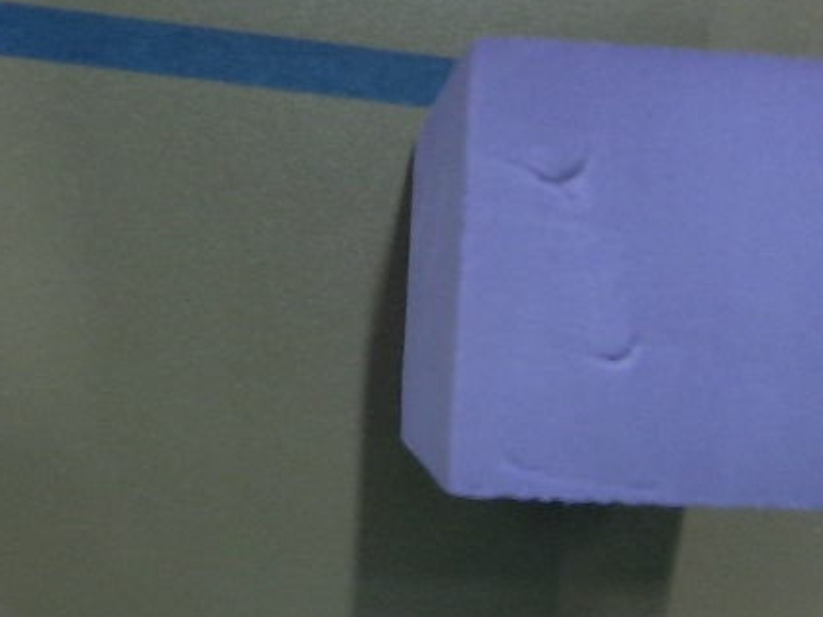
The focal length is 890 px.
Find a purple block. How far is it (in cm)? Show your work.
Position in the image: (658, 278)
Edge pixels: (644, 501), (672, 51)
Size in pixels = sqrt((672 - 644)^2 + (501 - 51)^2) = 451 px
Actual size ≈ 6.0 cm
Distance from the camera = focal length * actual size / size in pixels = 890 * 6.0 / 451 = 11.8 cm
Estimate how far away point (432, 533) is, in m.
0.178
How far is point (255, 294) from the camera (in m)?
0.174
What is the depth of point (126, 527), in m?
0.175
